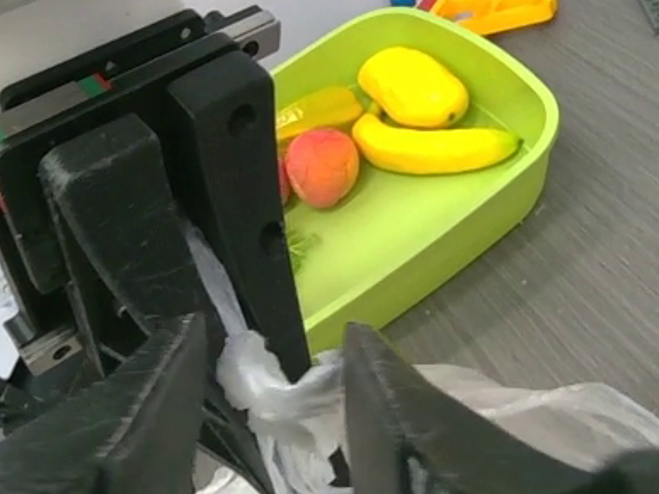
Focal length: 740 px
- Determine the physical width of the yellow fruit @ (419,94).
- approximately 6.1 centimeters
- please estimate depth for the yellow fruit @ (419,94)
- approximately 63.5 centimeters
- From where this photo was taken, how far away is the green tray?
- approximately 61.2 centimeters
